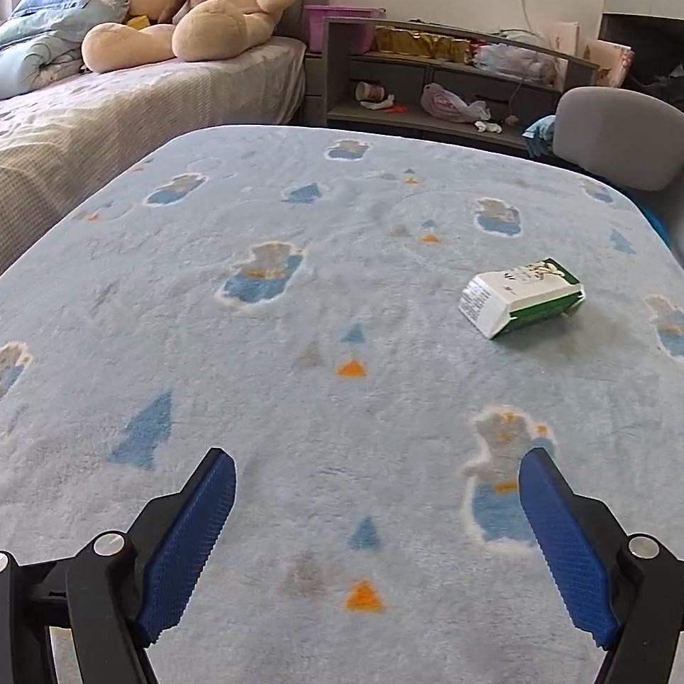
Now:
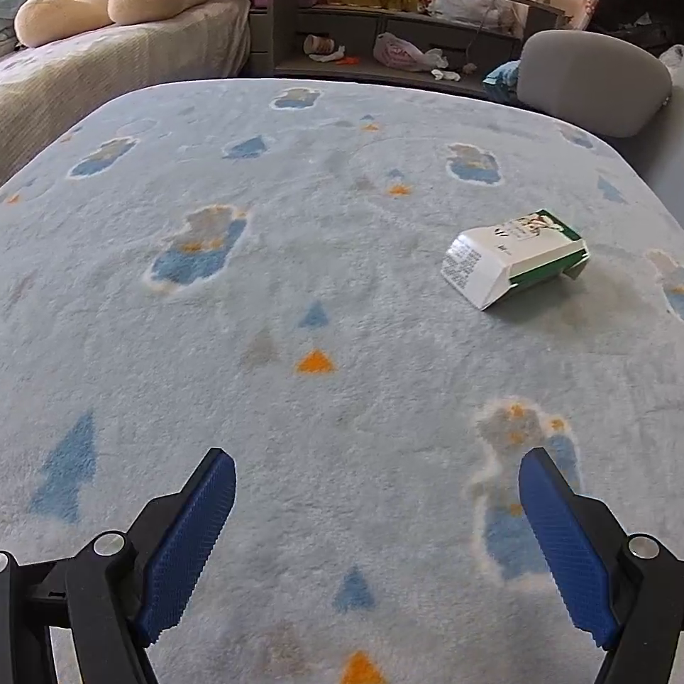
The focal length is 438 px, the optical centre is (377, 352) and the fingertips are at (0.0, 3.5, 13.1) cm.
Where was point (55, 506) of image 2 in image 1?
[133, 458]
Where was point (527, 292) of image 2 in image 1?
[531, 326]
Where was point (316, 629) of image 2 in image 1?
[332, 560]
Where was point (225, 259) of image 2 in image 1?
[284, 286]
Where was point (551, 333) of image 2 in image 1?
[546, 360]
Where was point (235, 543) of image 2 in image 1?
[279, 492]
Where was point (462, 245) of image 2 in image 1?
[476, 285]
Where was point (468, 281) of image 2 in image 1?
[479, 315]
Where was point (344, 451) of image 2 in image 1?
[368, 434]
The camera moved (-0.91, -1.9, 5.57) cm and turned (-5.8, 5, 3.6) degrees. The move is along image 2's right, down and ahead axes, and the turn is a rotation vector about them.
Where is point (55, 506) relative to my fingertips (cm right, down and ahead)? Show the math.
Same point in image 1: (133, 458)
Lens distortion: too large to triangulate
Estimated depth ≈ 13.4 cm
Right of the camera ≈ -13.1 cm
Down from the camera ≈ 6.2 cm
Offset = (right, down, depth) - fingertips = (-13.1, 6.2, 13.4) - (0.0, 3.5, 13.1) = (-13.1, 2.7, 0.3) cm
Between the fingers? no
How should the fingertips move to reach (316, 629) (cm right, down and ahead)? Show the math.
Same point in image 1: (332, 560)
Lens distortion: too large to triangulate
Estimated depth ≈ 12.4 cm
Right of the camera ≈ -2.0 cm
Down from the camera ≈ 9.3 cm
Offset = (right, down, depth) - fingertips = (-2.0, 9.3, 12.4) - (0.0, 3.5, 13.1) = (-2.0, 5.8, -0.7) cm
Between the fingers? no
